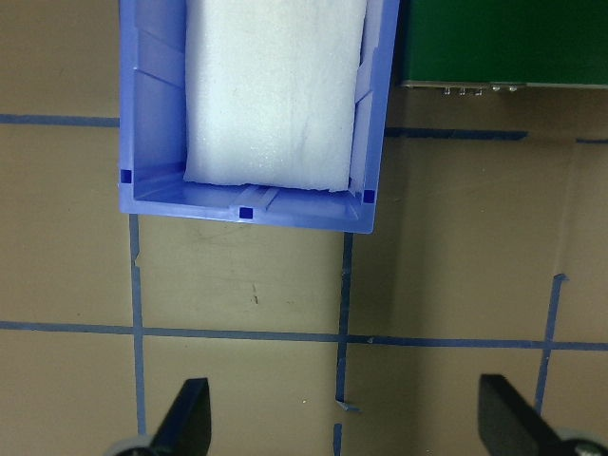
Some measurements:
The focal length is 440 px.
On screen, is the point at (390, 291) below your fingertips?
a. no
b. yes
a
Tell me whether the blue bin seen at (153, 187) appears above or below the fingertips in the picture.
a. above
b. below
a
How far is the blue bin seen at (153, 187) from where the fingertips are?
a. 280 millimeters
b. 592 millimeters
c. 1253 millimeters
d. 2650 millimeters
a
